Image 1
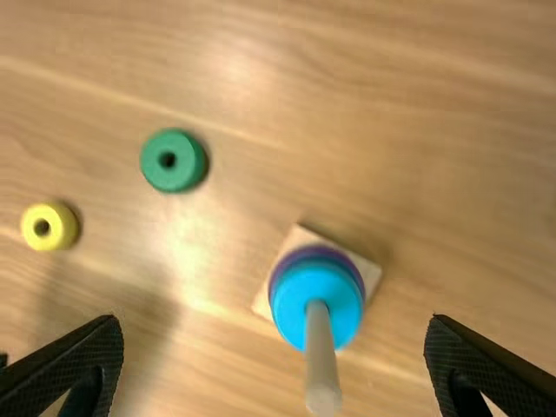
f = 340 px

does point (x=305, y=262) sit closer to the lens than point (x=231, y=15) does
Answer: yes
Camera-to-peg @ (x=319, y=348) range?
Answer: around 16.8 centimeters
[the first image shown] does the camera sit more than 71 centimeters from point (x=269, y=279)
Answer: no
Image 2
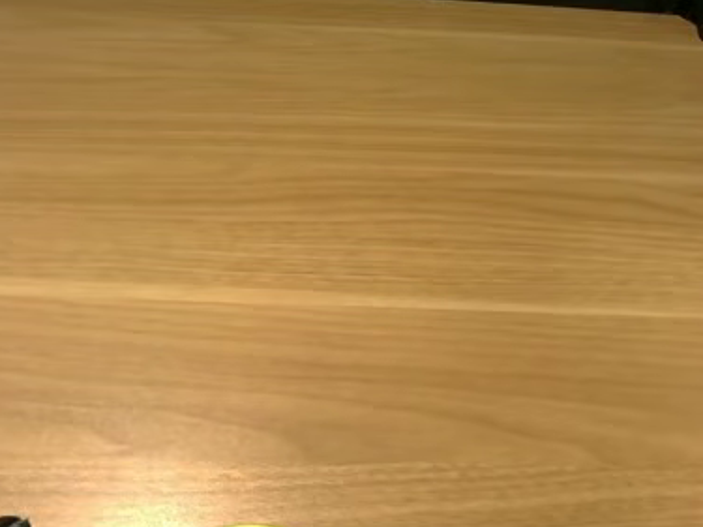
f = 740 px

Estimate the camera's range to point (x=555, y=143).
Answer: around 42.0 centimeters
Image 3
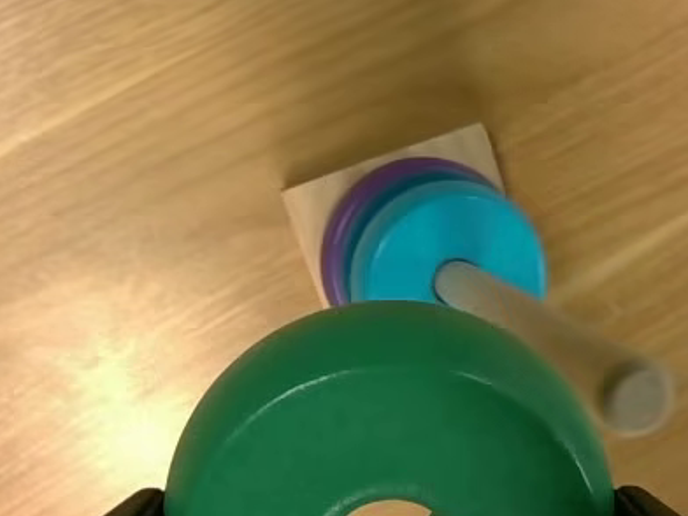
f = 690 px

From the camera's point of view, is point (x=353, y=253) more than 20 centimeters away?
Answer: yes
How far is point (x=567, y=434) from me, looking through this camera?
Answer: around 7.5 centimeters
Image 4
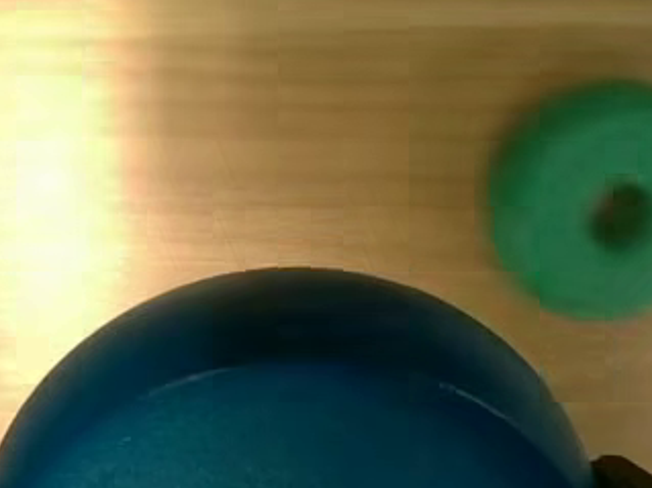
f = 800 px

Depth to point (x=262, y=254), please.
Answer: around 20.0 centimeters
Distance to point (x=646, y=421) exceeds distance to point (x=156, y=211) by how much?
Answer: around 4.1 centimeters
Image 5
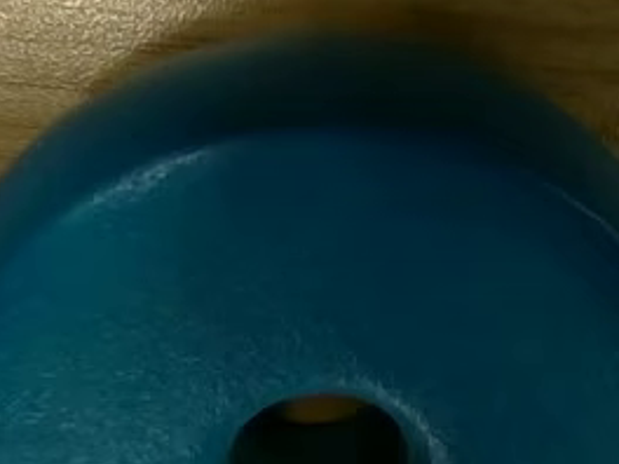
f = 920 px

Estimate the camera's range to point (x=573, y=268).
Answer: around 6.7 centimeters
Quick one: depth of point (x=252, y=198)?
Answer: around 6.4 centimeters
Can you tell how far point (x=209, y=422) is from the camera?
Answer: around 7.2 centimeters
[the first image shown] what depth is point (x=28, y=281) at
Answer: around 33.6 centimeters
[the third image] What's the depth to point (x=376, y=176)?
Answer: around 25.9 centimeters
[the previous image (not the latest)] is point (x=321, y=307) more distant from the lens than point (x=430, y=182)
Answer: no
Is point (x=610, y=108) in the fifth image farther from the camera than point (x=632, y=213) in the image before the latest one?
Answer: no
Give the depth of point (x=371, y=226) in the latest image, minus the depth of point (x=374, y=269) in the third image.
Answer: -16.2 centimeters
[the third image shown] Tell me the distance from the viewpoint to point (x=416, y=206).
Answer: around 22.5 centimeters
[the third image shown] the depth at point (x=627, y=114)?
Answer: around 29.4 centimeters
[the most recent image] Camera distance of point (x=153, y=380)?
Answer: around 7.0 centimeters
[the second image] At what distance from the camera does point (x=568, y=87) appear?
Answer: around 47.4 centimeters
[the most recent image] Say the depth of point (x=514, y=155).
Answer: around 6.4 centimeters
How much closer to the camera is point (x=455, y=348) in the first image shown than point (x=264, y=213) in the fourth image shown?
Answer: 11.8 centimeters
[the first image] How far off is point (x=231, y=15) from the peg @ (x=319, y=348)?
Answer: around 29.0 centimeters
